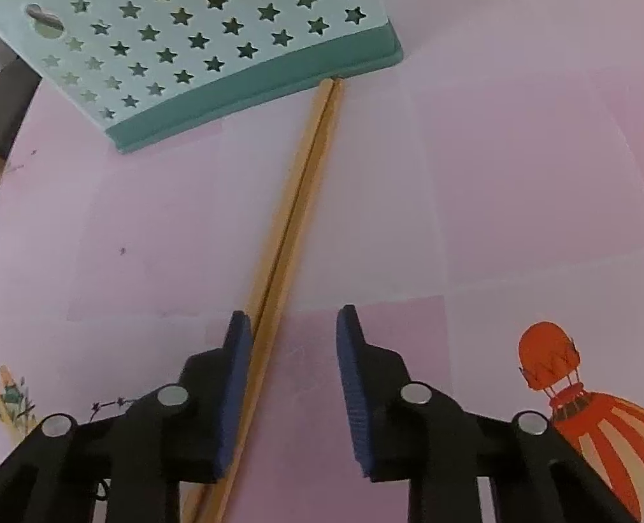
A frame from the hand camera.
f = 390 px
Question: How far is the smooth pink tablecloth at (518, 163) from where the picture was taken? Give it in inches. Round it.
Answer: 6 inches.

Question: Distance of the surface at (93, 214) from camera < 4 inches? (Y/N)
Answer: N.

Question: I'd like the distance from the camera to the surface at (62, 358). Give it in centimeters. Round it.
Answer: 18 centimeters.

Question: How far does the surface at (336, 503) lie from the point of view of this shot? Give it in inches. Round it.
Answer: 5 inches.

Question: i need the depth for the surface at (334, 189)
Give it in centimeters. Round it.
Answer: 17 centimeters.

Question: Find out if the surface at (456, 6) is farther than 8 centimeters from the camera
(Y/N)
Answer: Y.

